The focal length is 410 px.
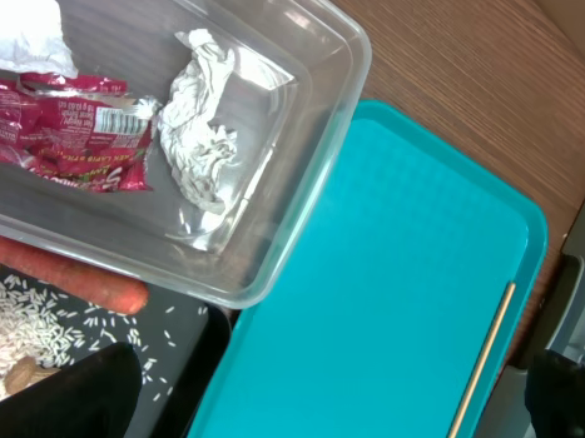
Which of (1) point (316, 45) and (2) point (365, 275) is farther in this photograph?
(2) point (365, 275)

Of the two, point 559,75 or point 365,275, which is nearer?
point 365,275

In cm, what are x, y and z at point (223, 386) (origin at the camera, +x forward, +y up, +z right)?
(34.5, -13.9, -5.6)

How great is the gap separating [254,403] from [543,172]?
398 mm

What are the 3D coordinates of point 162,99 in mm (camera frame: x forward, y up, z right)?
(306, 87, -93)

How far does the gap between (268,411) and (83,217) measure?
220 millimetres

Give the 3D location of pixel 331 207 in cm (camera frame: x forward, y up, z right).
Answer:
(36.0, 1.1, 3.5)

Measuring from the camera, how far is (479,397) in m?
0.431

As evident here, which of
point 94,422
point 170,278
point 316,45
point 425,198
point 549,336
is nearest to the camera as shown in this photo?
point 94,422

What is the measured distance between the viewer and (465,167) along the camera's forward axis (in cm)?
39.2

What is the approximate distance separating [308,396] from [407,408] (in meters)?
0.117

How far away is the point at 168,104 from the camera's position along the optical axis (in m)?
0.286

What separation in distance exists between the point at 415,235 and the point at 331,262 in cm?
9.2

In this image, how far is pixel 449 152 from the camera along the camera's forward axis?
0.381m

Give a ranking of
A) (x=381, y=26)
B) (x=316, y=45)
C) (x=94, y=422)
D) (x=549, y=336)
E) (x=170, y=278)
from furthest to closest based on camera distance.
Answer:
(x=549, y=336) > (x=381, y=26) > (x=316, y=45) > (x=170, y=278) > (x=94, y=422)

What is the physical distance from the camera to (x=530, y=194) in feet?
1.449

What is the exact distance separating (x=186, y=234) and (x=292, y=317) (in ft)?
0.381

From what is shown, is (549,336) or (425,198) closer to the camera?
(425,198)

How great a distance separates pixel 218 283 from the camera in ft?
0.869

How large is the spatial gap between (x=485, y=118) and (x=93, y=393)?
430mm

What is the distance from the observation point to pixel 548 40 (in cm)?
42.6

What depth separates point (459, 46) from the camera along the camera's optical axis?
38.9 cm

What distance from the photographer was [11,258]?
0.273 m
